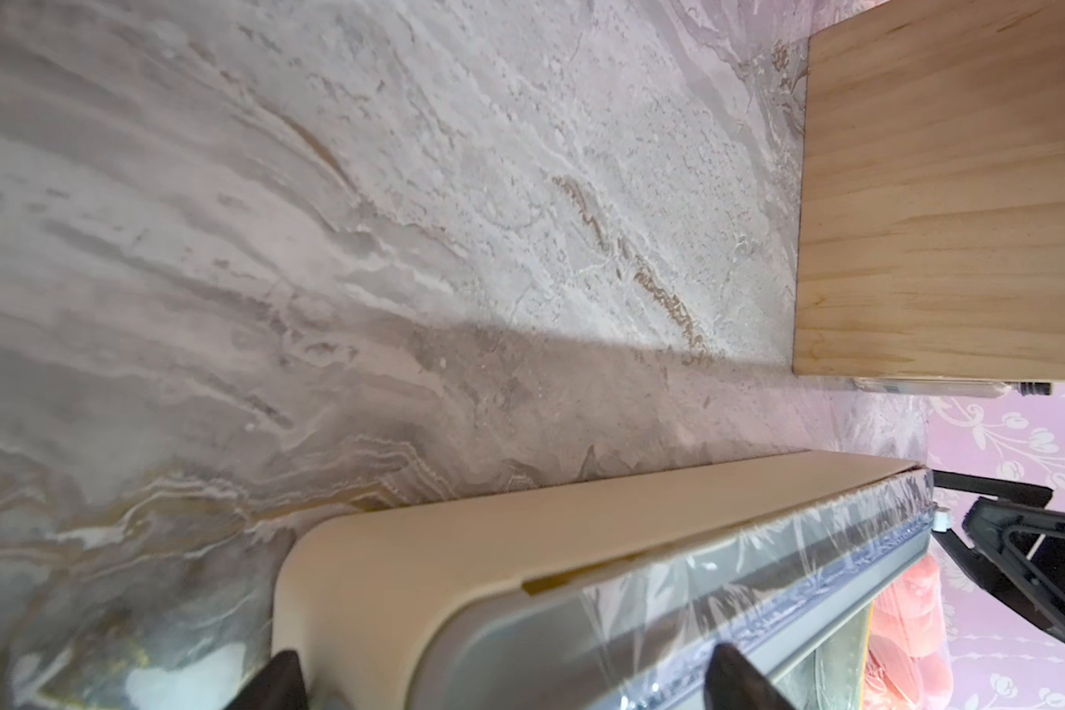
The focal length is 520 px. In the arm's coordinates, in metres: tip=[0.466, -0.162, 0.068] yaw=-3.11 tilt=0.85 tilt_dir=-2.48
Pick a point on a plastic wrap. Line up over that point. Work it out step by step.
Plastic wrap: at (728, 589)
Where the gripper would land: (509, 670)
Offset right in the picture ≈ 0.073 m
Offset up in the picture ≈ -0.004 m
Picture right, in the arm's axes = (cos(yaw), sin(yaw)) = (cos(-3.11), sin(-3.11)) = (-1.000, -0.032)
Picture up, in the arm's axes = (-sin(yaw), cos(yaw)) = (0.032, -1.000)
Move = offset right × picture right + offset up × picture up = 0.073 × (-1.000, -0.032) + (-0.004) × (0.032, -1.000) = (-0.073, 0.002) m
Target = tip + move = (0.466, -0.162) + (-0.073, 0.002) = (0.393, -0.160) m
Distance to move = √((-0.073)² + 0.002²) = 0.073 m
Lined up before the move (within 0.02 m)? 0.073 ≥ 0.02, so no
